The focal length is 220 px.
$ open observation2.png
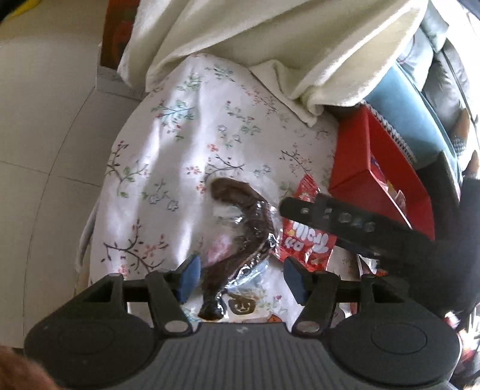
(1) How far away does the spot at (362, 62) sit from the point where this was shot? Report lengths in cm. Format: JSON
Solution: {"answer_cm": 23.4}
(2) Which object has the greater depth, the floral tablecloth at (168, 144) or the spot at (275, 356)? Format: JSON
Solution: {"answer": "floral tablecloth at (168, 144)"}
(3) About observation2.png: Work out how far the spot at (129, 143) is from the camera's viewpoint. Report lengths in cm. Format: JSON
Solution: {"answer_cm": 18.3}
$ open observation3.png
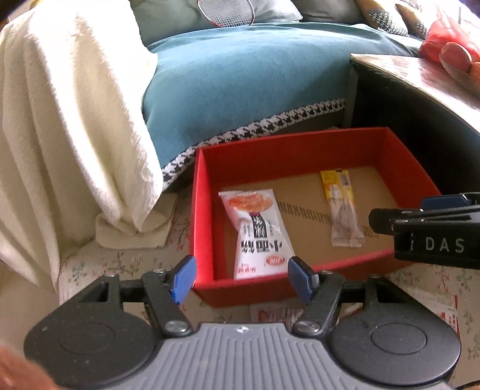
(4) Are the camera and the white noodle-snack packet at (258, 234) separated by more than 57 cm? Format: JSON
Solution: {"answer": false}
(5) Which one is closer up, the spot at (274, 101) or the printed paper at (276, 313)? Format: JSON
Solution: {"answer": "printed paper at (276, 313)"}
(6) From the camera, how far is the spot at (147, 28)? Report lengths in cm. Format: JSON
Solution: {"answer_cm": 49.0}
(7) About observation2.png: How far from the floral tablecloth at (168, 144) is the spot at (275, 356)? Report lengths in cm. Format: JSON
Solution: {"answer_cm": 19.2}
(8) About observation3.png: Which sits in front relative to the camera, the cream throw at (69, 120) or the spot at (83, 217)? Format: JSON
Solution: {"answer": "cream throw at (69, 120)"}
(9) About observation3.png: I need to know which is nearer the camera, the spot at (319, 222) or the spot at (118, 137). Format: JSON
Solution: {"answer": "spot at (118, 137)"}
